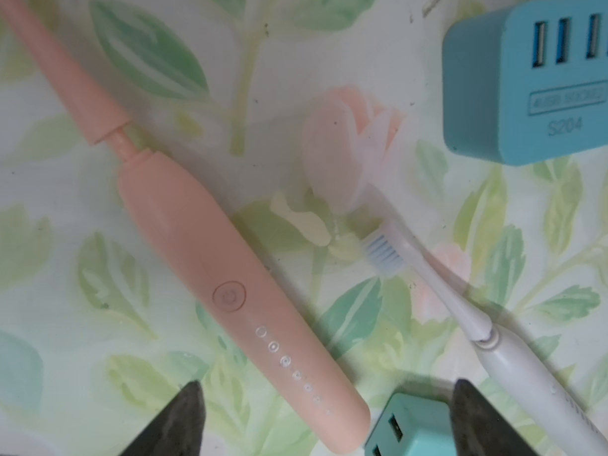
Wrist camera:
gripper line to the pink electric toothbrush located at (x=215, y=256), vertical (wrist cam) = 2.8 cm up
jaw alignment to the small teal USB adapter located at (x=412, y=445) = 3.7 cm right, 7.2 cm down
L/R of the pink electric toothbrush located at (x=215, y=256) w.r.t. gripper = Left
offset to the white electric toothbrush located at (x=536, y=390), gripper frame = 10.3 cm right, 6.2 cm down, 5.0 cm forward
